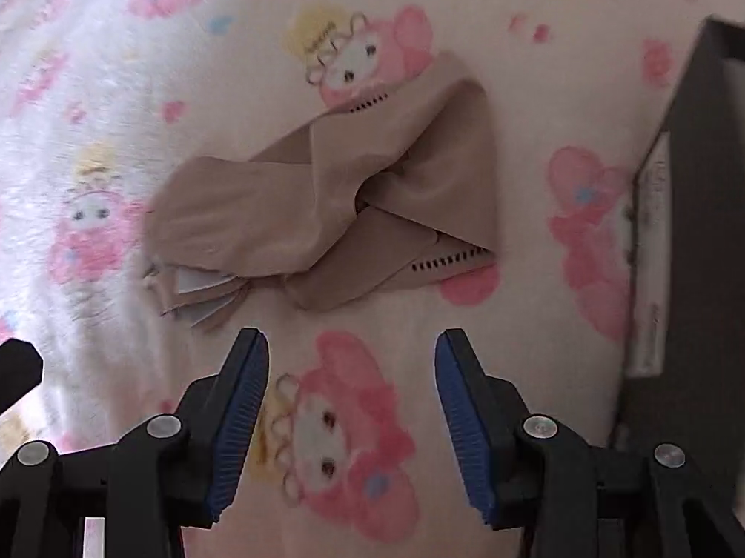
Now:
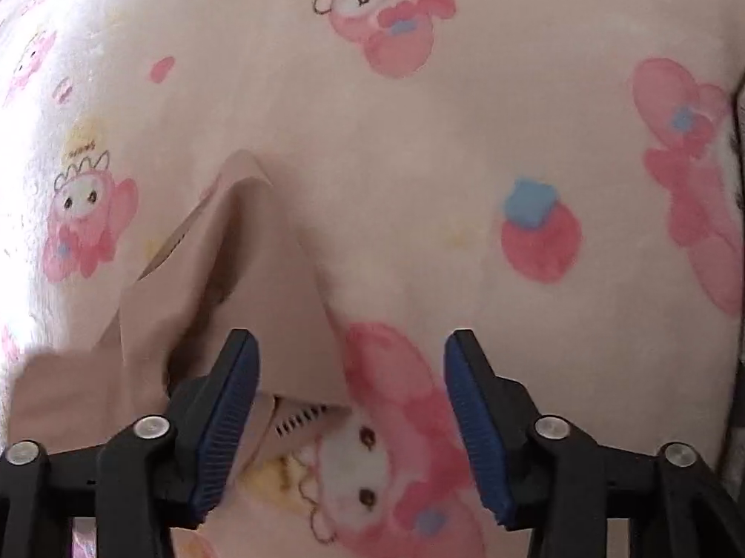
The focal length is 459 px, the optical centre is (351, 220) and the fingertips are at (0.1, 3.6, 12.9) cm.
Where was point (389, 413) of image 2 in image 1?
[346, 400]
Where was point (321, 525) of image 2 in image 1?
[291, 489]
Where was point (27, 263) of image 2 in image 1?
[32, 264]
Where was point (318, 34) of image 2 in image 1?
[309, 101]
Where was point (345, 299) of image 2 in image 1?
[316, 310]
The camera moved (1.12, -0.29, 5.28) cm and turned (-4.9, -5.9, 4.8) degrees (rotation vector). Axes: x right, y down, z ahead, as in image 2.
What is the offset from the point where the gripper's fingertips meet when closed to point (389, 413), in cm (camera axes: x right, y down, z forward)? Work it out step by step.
In image 1: (346, 400)
Lens distortion: small
Without the rotation = (346, 400) rotated by (4.9, 5.9, -4.8) degrees = (406, 355)
Parallax in y = 355 - 413 = -58 px
Pixels from centre = 355 - 220 = 135 px
Depth = (focal length * move down - pixels from centre * move ahead) / parallax = (459 * (-0.29) - 135 * 5.28) / (-58) = (-133.11 - 712.8) / (-58) = -845.91 / (-58) = 14.6 cm
Right of the camera ≈ 1.3 cm
Down from the camera ≈ 6.5 cm
Offset = (right, down, depth) - fingertips = (1.3, 6.5, 14.6) - (0.1, 3.6, 12.9) = (1.2, 2.9, 1.7) cm
Between the fingers? no
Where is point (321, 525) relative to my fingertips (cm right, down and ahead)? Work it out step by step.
In image 1: (291, 489)
Lens distortion: too large to triangulate
Depth ≈ 13.9 cm
Right of the camera ≈ -1.1 cm
Down from the camera ≈ 11.0 cm
Offset = (right, down, depth) - fingertips = (-1.1, 11.0, 13.9) - (0.1, 3.6, 12.9) = (-1.2, 7.4, 1.0) cm
Between the fingers? no
